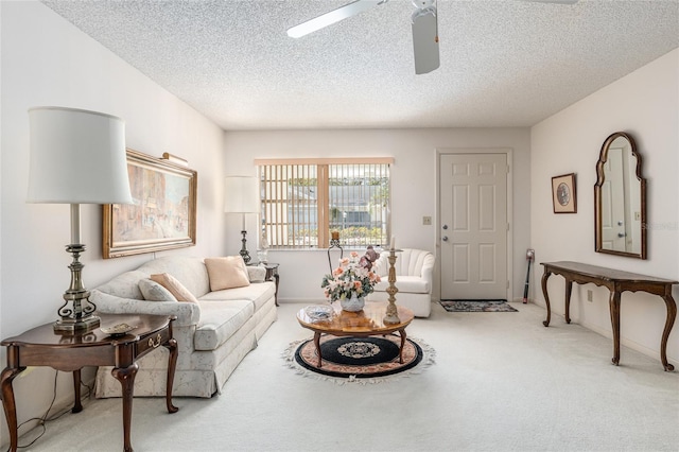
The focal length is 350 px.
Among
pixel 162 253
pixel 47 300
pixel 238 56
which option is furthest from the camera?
pixel 162 253

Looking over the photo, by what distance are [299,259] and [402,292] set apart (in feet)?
5.31

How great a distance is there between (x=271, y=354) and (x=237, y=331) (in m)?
0.45

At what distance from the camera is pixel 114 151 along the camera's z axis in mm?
1865

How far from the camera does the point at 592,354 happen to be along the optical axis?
301 cm

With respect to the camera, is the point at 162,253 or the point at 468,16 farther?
the point at 162,253

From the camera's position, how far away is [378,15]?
220 cm

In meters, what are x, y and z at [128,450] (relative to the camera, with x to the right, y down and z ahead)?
(-1.05, 1.12, 1.75)

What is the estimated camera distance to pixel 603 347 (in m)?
3.18

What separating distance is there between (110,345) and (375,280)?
194cm

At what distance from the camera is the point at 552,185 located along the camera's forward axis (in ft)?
14.3

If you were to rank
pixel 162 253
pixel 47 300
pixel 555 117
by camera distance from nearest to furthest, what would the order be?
1. pixel 47 300
2. pixel 162 253
3. pixel 555 117

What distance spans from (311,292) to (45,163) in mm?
3680

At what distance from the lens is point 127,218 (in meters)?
2.83

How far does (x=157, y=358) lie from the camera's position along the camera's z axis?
232 cm

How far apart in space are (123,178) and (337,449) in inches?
72.8

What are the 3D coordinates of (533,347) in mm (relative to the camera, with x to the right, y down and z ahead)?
(1767, 1109, 3191)

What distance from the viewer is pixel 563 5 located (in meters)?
2.15

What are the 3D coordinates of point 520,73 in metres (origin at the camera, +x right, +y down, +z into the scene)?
(1.61, -1.36, 3.12)

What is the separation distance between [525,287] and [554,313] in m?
0.56

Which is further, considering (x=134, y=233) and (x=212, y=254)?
(x=212, y=254)

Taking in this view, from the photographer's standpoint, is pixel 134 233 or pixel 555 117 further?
pixel 555 117

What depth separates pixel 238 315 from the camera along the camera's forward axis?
2.75 m
